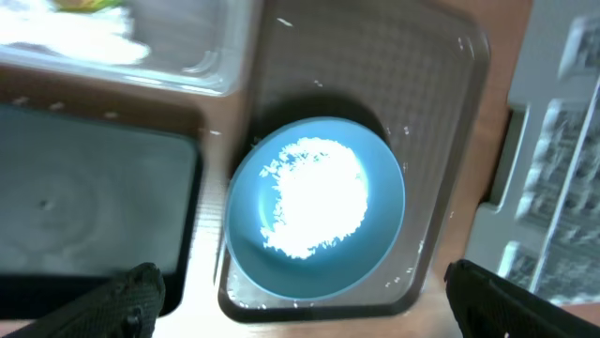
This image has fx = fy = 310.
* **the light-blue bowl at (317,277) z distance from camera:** 37.4cm.
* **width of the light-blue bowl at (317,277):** 20.8cm.
